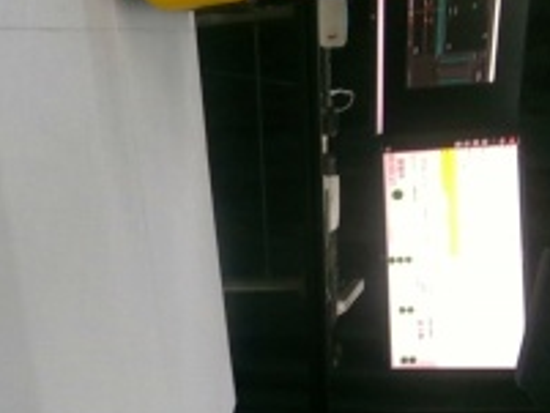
Operator: I need to know: is pixel (151,255) nearer the camera than pixel (488,384) is? Reply YES or NO.
Robot: YES
Operator: I'd like the distance from the camera to the lit monitor at (452,252). I need it in centimeters.
Robot: 159 cm or so.
Operator: How far does pixel (455,151) lie from the point of view of this shot? I need it in centimeters.
Robot: Looks like 159 cm.
Operator: Estimate how far from the lens pixel (348,376) is. I need it in centimeters.
Robot: It's about 176 cm away.
Operator: How far is pixel (403,138) from where the picture was taken? I need it in centimeters.
Robot: Roughly 161 cm.
Operator: What is the distance between the camera and pixel (220,315)? I need it in centimeters.
Robot: 43 cm or so.
